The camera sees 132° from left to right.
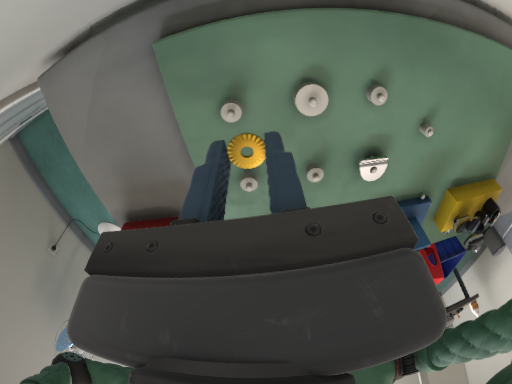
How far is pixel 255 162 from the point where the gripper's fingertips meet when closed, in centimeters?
1.1

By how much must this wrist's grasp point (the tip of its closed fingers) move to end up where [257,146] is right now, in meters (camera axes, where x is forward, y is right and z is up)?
(-0.005, 0.007, 0.000)

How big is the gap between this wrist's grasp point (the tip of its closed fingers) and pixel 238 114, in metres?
0.050

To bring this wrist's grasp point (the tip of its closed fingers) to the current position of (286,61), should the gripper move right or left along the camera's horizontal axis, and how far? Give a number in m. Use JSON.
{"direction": "right", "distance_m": 0.031}

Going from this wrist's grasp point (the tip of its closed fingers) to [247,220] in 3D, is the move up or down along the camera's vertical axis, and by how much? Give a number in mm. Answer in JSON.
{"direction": "down", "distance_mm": 38}

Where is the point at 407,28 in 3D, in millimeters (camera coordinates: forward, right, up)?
(129, 137, 148)

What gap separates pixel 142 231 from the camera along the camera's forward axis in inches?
2.81

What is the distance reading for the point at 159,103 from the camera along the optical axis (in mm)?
196

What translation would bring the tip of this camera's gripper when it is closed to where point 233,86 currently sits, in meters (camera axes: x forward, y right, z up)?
(0.026, -0.013, 0.061)

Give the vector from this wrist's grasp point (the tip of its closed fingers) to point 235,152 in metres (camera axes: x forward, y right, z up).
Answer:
(-0.003, -0.007, -0.003)

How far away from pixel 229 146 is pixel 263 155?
0.078 feet

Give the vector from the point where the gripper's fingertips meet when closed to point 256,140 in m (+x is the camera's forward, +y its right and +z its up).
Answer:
(-0.008, 0.007, 0.004)

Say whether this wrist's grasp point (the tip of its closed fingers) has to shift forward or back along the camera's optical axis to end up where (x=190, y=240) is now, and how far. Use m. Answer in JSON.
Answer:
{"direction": "back", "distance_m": 0.085}

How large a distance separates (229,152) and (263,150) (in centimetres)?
2.3

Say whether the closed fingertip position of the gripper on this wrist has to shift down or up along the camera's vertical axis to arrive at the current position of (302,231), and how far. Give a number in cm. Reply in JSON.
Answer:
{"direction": "down", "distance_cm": 4.1}

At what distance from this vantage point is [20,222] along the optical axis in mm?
944

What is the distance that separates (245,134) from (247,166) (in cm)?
2.5

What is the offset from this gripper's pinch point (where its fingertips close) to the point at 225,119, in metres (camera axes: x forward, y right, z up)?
(0.036, -0.020, 0.033)

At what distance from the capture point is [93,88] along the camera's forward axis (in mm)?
176

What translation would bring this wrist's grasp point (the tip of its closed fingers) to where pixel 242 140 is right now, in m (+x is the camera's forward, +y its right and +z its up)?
(-0.008, -0.003, 0.004)
